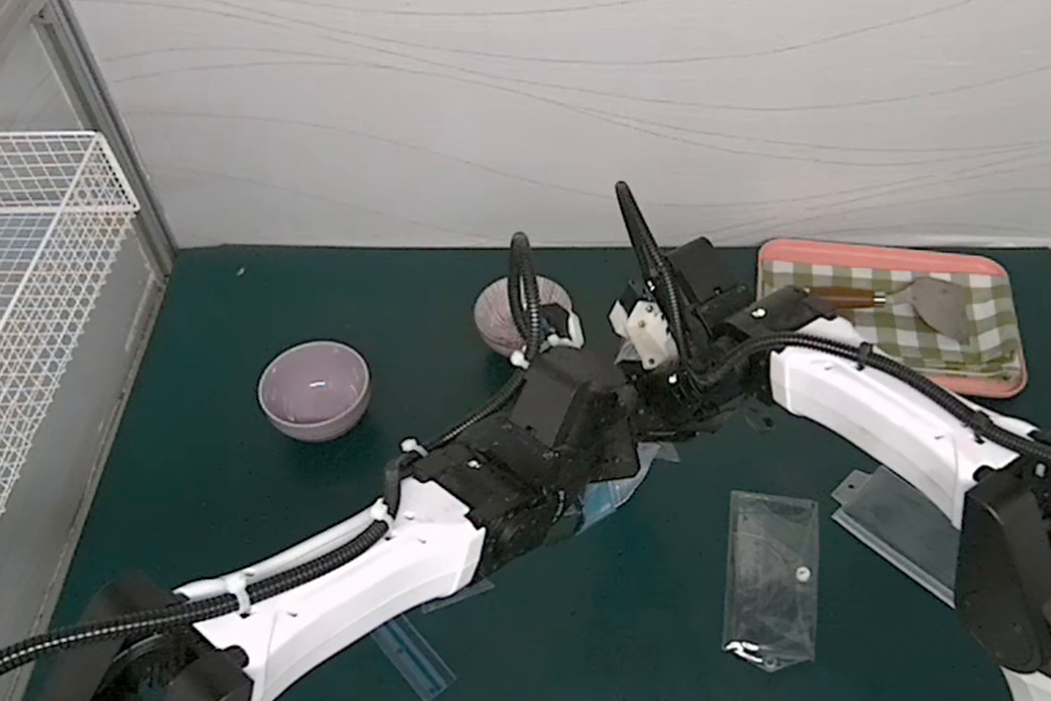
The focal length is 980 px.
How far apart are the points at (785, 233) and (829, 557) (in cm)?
44.1
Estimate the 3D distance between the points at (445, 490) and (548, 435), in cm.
8.2
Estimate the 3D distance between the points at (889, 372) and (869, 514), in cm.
41.5
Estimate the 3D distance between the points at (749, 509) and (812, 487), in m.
0.075
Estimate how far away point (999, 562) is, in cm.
54.1
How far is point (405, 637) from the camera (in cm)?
91.9
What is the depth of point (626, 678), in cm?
90.1
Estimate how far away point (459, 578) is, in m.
0.594
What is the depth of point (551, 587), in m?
0.951
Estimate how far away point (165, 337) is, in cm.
116.8
